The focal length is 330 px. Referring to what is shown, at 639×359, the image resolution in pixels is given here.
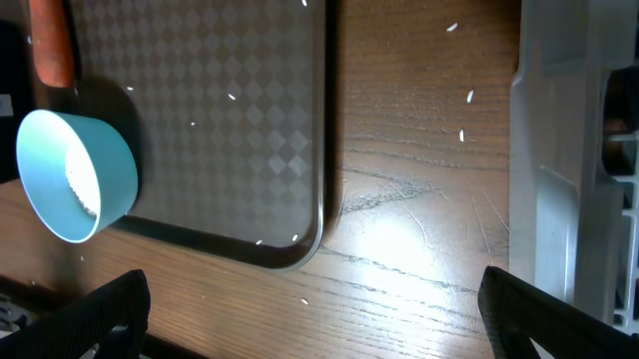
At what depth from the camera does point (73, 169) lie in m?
0.330

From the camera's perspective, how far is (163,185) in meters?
0.296

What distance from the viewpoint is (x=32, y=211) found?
41.2cm

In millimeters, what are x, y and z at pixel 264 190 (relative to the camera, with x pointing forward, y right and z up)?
(250, -40, -10)

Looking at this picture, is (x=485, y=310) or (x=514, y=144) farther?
(x=514, y=144)

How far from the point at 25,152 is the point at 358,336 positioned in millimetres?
344

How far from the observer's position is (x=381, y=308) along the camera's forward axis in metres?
0.234

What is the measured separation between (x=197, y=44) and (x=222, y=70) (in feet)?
0.099

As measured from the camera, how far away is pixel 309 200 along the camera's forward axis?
235mm

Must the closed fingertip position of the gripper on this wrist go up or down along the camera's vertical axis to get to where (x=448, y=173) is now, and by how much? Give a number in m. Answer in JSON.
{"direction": "up", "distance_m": 0.038}

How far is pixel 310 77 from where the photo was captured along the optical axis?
0.214 meters

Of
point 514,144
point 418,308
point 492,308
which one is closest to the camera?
point 492,308

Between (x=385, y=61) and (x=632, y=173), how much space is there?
0.132 m

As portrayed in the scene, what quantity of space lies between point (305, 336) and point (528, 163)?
8.30 inches

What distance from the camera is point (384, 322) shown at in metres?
0.236

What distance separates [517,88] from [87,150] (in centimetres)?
30.4

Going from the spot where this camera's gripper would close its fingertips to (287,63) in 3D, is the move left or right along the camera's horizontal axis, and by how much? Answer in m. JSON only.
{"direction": "left", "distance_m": 0.020}

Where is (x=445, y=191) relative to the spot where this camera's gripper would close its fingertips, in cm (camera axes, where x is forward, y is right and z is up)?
(10.4, 8.0, 2.6)

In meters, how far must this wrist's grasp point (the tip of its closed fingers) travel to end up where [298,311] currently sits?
0.189

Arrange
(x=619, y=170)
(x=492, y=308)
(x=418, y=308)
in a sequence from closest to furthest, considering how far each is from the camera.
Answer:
(x=492, y=308)
(x=619, y=170)
(x=418, y=308)

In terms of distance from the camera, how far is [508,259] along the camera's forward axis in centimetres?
19.2

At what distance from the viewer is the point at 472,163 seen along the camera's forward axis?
18.9 cm

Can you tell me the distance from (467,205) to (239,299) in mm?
210

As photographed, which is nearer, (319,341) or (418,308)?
(418,308)

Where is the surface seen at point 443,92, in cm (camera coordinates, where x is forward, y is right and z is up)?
(18.7, 7.4, 5.0)

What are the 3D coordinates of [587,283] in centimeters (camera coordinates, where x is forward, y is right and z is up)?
(9.5, 8.0, -3.1)
